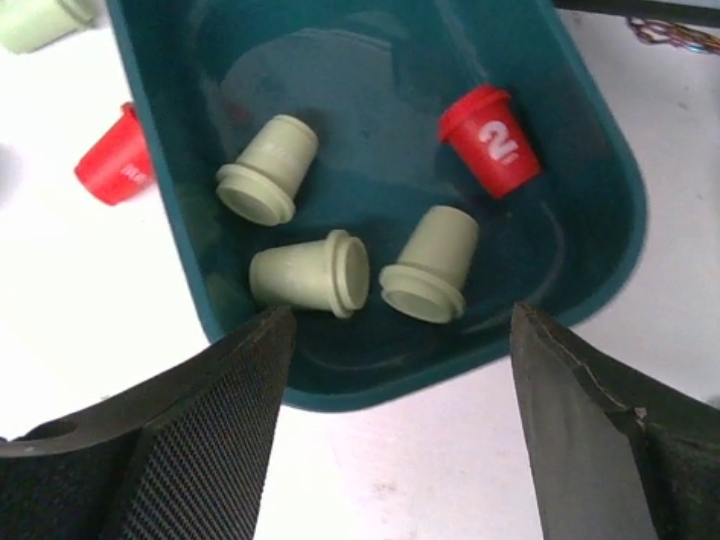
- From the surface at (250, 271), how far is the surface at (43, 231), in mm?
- approx. 109 mm
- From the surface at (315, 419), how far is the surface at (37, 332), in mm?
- approx. 131 mm
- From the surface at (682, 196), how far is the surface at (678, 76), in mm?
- approx. 65 mm
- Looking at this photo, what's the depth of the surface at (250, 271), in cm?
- approx. 25.5 cm
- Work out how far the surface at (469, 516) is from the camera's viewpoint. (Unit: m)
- approx. 0.244 m
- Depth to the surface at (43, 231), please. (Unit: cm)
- approx. 28.8 cm
